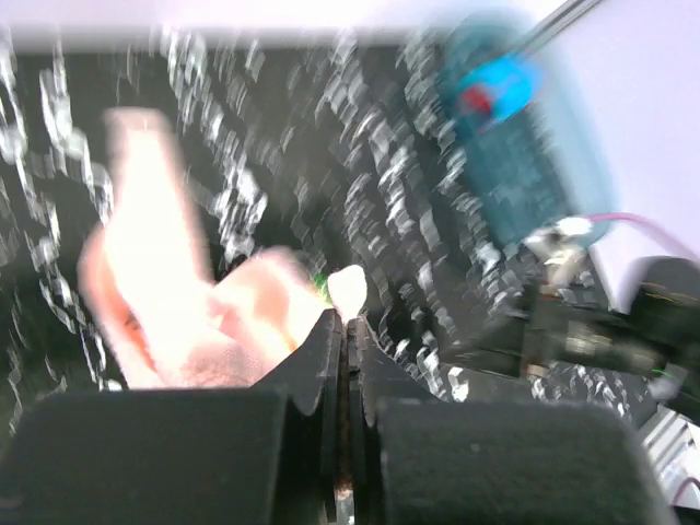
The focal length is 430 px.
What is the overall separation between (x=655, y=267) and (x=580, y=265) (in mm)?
398

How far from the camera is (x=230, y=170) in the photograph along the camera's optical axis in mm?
472

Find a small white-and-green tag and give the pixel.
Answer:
(345,287)

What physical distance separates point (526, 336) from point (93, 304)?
39.7cm

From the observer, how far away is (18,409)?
34.1 cm

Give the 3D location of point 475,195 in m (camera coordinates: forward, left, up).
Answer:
(0.650, -0.189, 0.109)

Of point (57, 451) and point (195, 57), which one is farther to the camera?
point (195, 57)

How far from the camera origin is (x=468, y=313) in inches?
23.31

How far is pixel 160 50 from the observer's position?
46.2 centimetres

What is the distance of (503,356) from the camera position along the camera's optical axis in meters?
0.400

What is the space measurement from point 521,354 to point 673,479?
0.596 meters

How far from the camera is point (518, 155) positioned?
2.370ft

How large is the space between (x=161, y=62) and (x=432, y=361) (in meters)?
0.471

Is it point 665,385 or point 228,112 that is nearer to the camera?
point 665,385

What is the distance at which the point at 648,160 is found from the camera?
2.315 feet

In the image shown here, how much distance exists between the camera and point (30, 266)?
14.36 inches

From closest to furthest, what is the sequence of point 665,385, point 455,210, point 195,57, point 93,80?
point 665,385 → point 93,80 → point 195,57 → point 455,210

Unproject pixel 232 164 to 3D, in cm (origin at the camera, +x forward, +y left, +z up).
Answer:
(47.4, 13.3, 11.4)
